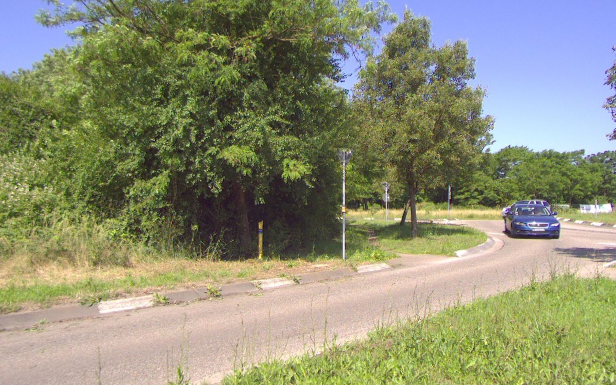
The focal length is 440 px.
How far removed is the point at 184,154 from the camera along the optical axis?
1018 centimetres

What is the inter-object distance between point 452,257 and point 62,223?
34.0ft

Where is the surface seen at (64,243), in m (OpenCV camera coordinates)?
(-5.33, 1.07, 9.21)

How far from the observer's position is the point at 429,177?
743 inches

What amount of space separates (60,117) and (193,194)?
11.1 m

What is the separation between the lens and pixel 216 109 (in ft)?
36.8

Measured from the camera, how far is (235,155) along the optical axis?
9.32 m

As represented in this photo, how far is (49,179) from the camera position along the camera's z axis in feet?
42.6

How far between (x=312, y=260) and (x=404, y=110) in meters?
7.88

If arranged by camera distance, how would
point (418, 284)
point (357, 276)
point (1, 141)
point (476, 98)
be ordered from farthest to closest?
1. point (476, 98)
2. point (1, 141)
3. point (357, 276)
4. point (418, 284)

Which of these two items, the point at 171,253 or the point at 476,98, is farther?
the point at 476,98

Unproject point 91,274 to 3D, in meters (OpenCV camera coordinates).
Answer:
(-4.02, 1.47, 7.86)

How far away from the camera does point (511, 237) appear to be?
61.5 feet

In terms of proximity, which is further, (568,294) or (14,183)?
(14,183)

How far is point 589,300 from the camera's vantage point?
5.77 m

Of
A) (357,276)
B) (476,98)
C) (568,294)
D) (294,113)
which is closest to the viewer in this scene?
(568,294)

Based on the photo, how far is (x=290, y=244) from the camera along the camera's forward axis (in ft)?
50.8

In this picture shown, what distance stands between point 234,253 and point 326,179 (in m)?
3.57

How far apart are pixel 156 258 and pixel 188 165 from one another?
2344mm

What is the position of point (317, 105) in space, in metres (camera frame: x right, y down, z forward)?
(0.25, -2.58, 13.71)

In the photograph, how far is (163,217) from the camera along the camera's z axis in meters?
10.9

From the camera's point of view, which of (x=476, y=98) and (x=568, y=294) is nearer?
(x=568, y=294)

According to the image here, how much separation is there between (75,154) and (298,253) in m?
6.34
